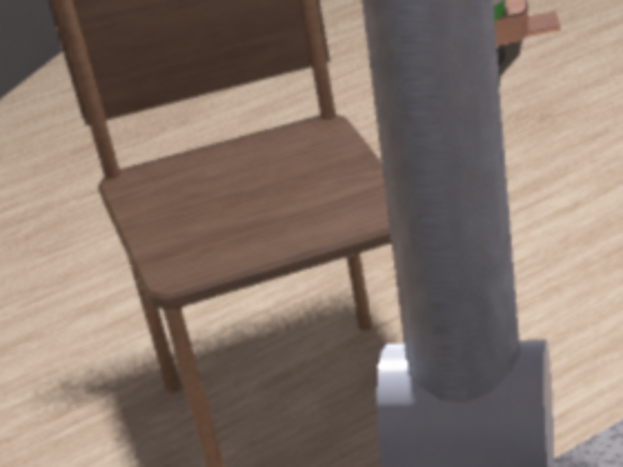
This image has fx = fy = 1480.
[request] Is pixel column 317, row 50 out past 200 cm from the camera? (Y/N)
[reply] Y
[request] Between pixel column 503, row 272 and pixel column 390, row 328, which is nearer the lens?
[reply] The nearer one is pixel column 503, row 272.
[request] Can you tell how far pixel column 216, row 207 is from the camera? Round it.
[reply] It's roughly 244 cm from the lens.
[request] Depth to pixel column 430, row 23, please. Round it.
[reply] About 84 cm.
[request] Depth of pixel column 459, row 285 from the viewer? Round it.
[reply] Maybe 91 cm.
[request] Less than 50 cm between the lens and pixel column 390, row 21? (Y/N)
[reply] N
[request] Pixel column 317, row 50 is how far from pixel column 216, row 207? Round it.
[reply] Roughly 34 cm.
